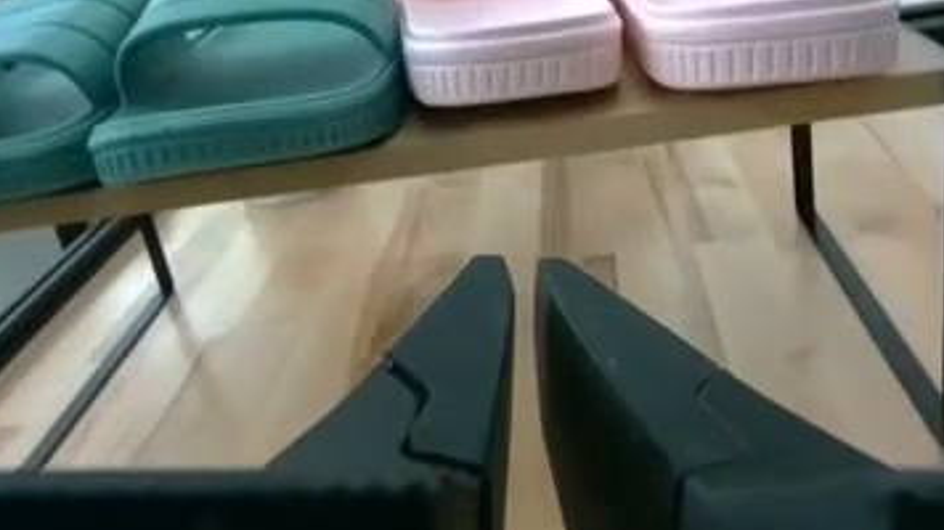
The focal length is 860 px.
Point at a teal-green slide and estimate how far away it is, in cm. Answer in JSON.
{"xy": [261, 80], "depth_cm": 32.1}
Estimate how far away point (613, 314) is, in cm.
8.7
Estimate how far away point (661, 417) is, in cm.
6.5
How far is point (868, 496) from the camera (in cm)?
3.6
